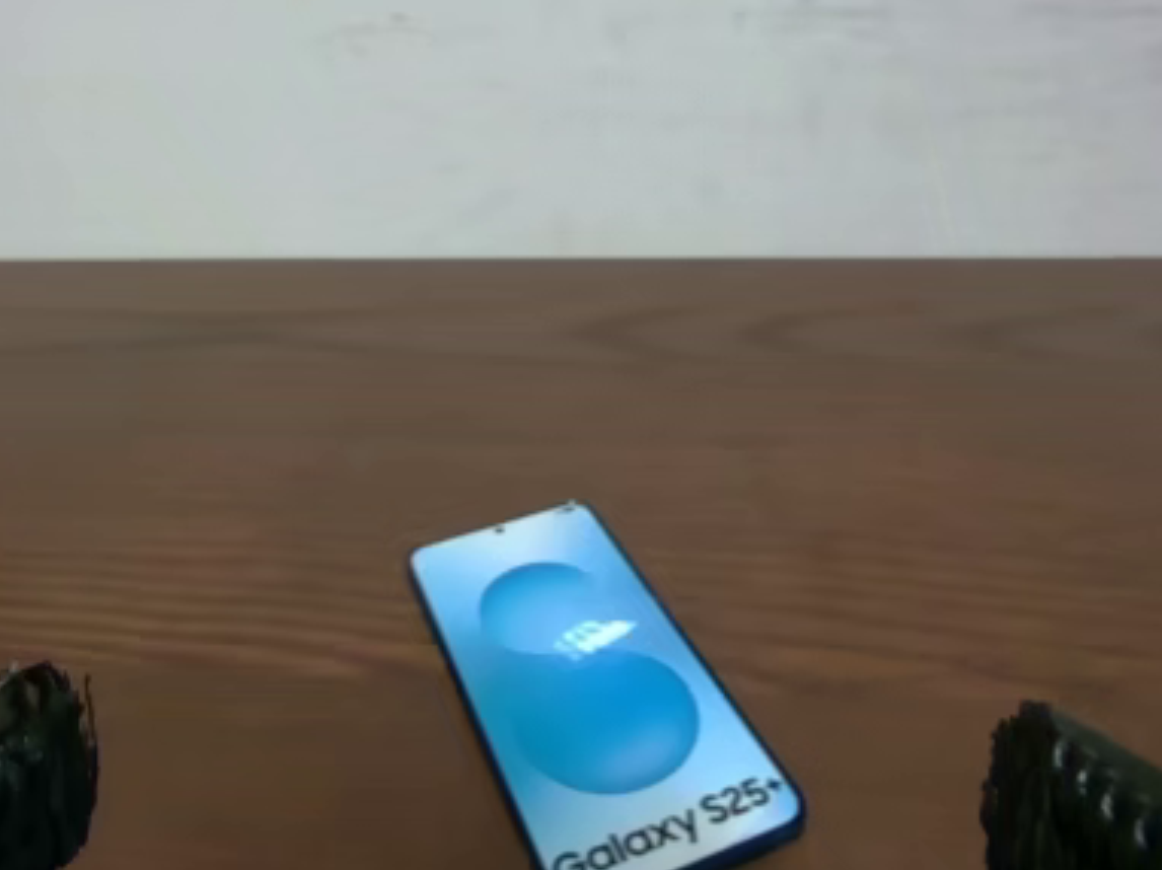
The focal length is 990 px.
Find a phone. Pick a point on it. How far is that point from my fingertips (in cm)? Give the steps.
Where the fingertips would meet: pixel (526, 765), depth ≈ 9.5 cm
Phone: pixel (646, 783), depth ≈ 28.0 cm
Ahead = object depth - fingertip depth = 28.0 - 9.5 = 18.5 cm
Right of the fingertips ≈ 3.2 cm
Down from the fingertips ≈ 7.1 cm
Distance = √(ahead² + right² + down²) = √(18.5² + 3.2² + 7.1²) = 20.1 cm
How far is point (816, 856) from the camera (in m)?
0.264
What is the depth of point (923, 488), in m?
0.398
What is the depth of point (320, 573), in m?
0.373
